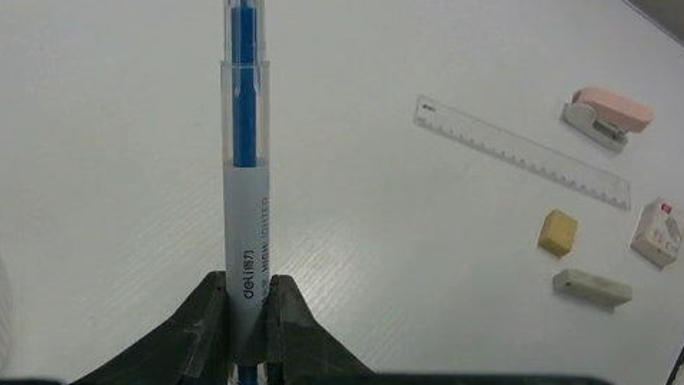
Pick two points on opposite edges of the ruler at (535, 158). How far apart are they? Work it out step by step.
Actual size ≈ 20.9 cm
Edges: (416, 109), (630, 197)
Apparent size = √((630 - 416)² + (197 - 109)²) = 231 px
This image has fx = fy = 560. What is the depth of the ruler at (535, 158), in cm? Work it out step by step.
Distance from the camera = focal length · actual size / apparent size = 560 · 20.9 / 231 = 50.7 cm
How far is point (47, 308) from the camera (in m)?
0.338
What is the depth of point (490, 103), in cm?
50.9
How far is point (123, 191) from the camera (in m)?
0.386
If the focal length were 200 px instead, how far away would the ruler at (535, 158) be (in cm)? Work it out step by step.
Distance from the camera = focal length · actual size / apparent size = 200 · 20.9 / 231 = 18.1 cm
